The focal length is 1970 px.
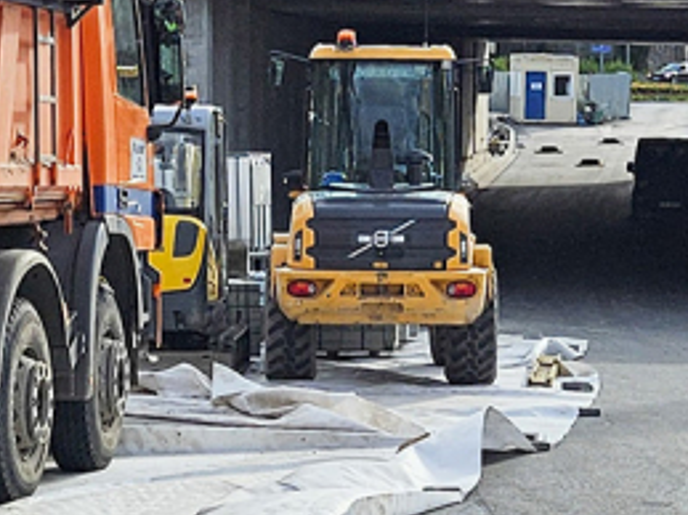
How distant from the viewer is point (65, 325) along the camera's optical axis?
11.6m

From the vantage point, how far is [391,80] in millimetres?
19101

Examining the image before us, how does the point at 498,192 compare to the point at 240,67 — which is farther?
the point at 498,192

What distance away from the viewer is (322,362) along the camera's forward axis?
65.8ft

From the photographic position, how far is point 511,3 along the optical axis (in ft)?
118

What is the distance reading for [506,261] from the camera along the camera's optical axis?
37.2 metres

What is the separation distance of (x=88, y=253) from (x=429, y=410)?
431 cm

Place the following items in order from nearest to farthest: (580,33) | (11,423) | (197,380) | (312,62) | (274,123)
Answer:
(11,423) → (197,380) → (312,62) → (274,123) → (580,33)

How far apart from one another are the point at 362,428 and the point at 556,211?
36.2 m

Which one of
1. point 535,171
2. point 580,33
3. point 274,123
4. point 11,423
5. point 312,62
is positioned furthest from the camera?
point 535,171

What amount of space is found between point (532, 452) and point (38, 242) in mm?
4077

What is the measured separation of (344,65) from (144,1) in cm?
538

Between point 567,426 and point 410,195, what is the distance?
4.42 metres

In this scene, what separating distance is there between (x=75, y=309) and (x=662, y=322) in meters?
17.4

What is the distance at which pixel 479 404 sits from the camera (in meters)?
16.1

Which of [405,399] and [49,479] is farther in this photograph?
[405,399]

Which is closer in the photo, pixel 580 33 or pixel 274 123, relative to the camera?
pixel 274 123

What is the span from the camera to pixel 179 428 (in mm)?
13224

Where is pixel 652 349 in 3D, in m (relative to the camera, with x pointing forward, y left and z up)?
(23.80, -3.72, -1.10)

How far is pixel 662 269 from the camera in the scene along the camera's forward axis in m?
36.7

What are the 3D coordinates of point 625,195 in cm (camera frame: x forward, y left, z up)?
(5267, -754, 167)

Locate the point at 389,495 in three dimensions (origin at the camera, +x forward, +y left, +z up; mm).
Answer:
(10825, -247, -1297)

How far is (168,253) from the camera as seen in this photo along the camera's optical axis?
1828cm
